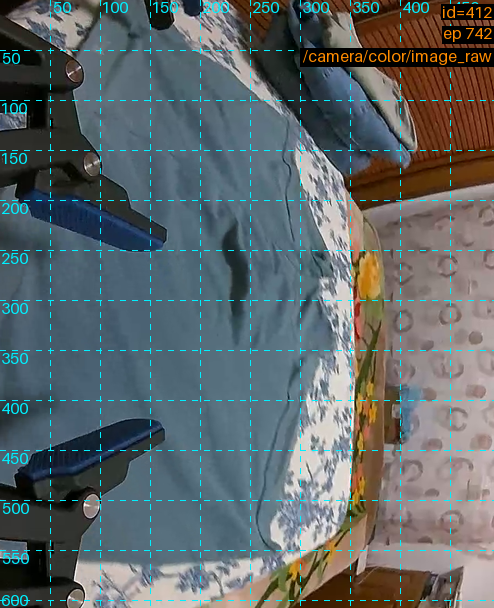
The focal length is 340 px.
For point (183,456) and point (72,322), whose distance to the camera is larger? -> Point (183,456).
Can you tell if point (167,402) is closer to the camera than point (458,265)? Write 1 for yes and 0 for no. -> 1
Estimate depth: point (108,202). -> 0.089m.
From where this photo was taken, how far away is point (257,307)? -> 0.357m.
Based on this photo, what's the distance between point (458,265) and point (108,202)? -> 2.620m.
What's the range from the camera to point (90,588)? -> 0.165m.
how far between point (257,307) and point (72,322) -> 0.195m.
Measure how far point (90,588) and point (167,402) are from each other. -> 0.162m.
